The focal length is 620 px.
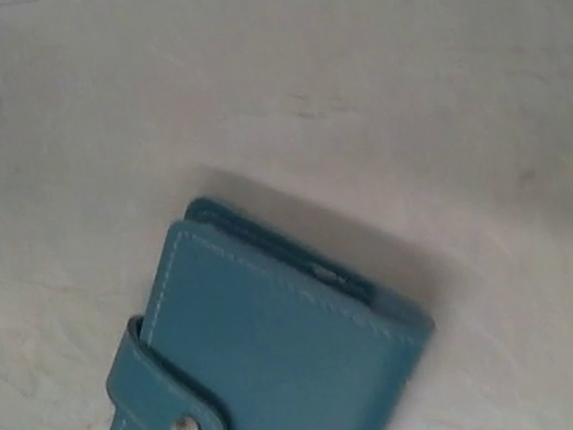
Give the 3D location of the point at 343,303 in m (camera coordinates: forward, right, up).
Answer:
(0.145, 0.013, -0.021)

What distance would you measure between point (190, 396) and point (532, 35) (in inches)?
4.77

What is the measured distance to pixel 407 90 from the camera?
0.155 metres

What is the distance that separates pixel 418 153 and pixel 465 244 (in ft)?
0.083

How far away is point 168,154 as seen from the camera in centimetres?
18.4

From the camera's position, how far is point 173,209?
0.185m

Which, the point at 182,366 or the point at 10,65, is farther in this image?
the point at 10,65

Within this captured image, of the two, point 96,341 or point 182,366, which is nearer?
point 182,366

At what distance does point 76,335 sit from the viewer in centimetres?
20.5

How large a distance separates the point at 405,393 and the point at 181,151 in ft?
0.305

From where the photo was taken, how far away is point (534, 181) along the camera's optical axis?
14.3 centimetres

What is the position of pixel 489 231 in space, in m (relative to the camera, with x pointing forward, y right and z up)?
(0.148, 0.049, -0.004)

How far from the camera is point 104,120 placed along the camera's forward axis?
0.632 ft

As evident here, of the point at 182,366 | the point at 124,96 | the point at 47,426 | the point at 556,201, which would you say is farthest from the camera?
the point at 47,426

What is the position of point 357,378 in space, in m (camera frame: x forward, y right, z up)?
(0.143, 0.017, -0.039)

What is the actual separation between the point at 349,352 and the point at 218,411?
0.040 m

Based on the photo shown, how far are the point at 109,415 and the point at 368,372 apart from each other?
103mm

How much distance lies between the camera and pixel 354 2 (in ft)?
0.521

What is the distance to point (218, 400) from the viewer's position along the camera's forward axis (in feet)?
0.521

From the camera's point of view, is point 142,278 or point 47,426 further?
point 47,426

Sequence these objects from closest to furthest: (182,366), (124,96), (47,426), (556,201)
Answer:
1. (556,201)
2. (182,366)
3. (124,96)
4. (47,426)

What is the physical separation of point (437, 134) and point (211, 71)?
66 millimetres

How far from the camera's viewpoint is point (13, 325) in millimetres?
216
